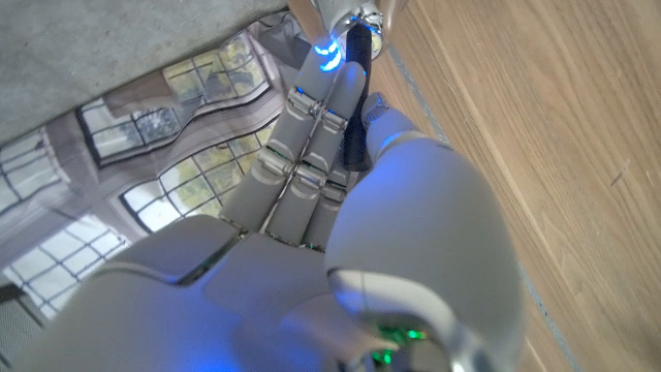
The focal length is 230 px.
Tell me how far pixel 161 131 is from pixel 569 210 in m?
0.76

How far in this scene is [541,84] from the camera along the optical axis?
26.8cm

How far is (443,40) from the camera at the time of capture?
33.3cm

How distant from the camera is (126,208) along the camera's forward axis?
47.0 centimetres

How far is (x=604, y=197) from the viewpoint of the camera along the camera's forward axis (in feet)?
0.92

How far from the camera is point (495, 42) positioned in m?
0.28

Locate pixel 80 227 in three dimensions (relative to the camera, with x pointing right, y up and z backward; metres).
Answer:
(-0.532, -0.065, -0.478)

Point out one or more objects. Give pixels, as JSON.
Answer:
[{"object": "handbell", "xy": [354, 114]}]

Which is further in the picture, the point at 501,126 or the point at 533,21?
the point at 501,126

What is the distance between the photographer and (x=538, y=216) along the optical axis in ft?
1.21

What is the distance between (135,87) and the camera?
1.711 ft

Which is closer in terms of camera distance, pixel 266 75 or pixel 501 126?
pixel 501 126

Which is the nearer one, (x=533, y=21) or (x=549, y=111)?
(x=533, y=21)

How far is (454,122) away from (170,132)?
1.946ft

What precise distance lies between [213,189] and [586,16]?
1.929 ft

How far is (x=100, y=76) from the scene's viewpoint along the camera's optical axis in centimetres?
48.6

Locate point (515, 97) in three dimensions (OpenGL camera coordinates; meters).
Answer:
(0.236, 0.116, -0.298)

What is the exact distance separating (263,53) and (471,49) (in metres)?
0.47
